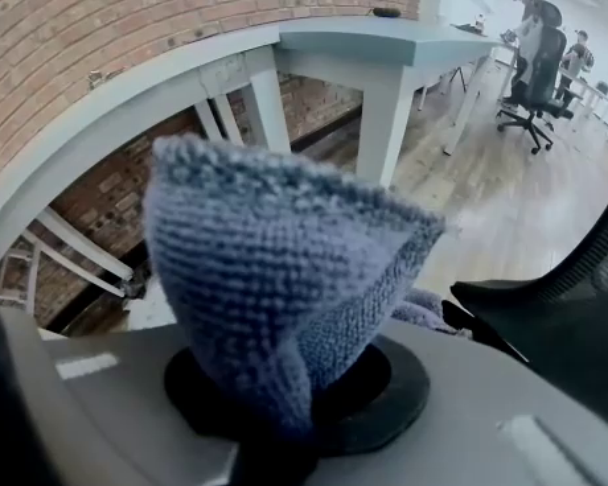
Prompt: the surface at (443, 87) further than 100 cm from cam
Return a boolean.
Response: true

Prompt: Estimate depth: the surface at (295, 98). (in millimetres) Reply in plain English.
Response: The estimated depth of the surface at (295, 98) from the camera is 914 mm.

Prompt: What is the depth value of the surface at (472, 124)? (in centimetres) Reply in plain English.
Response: The camera is separated from the surface at (472, 124) by 124.1 cm.

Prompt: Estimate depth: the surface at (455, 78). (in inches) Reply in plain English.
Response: The surface at (455, 78) is at a depth of 68.7 in.

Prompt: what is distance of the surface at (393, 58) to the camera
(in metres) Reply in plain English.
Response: Relative to the camera, the surface at (393, 58) sits at a depth of 0.134 m.

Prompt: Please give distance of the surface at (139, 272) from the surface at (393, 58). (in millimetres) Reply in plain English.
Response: The Euclidean distance from the surface at (139, 272) to the surface at (393, 58) measures 1238 mm.

